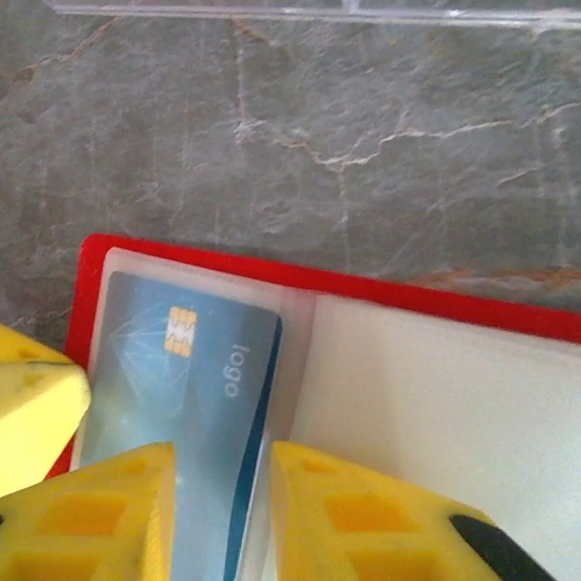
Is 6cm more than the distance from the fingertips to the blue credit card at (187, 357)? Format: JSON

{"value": true}

